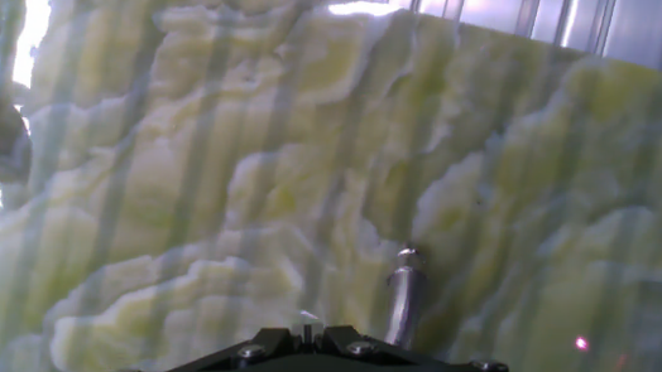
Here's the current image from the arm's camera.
How long would a straight line from the surface at (x=401, y=222) to the surface at (x=449, y=183) be?
A. 3.4 centimetres
B. 0.8 centimetres
C. 1.7 centimetres
A.
The surface at (x=273, y=17) to the surface at (x=464, y=127), how far?
A. 5.9 centimetres
B. 25.5 centimetres
C. 12.3 centimetres
D. 2.9 centimetres
C.
What is the depth value of the surface at (x=198, y=322)?
A. 32.7 centimetres
B. 20.2 centimetres
C. 12.5 centimetres
A.
Find the depth of the surface at (x=301, y=266).
A. 17.3 centimetres
B. 60.4 centimetres
C. 32.3 centimetres
C.
The surface at (x=198, y=322) to the surface at (x=350, y=28), how far?
A. 40.5 centimetres
B. 87.6 centimetres
C. 18.7 centimetres
C.
The surface at (x=350, y=28) is how far from the camera?
A. 16.6 centimetres
B. 8.7 centimetres
C. 31.5 centimetres
D. 4.6 centimetres
C.
depth from camera for the surface at (x=273, y=17)
A. 31.8 centimetres
B. 14.9 centimetres
A.
How far is the surface at (x=401, y=222) from where the picture was taken?
A. 3.6 centimetres
B. 31.9 centimetres
C. 7.5 centimetres
D. 15.5 centimetres
B.
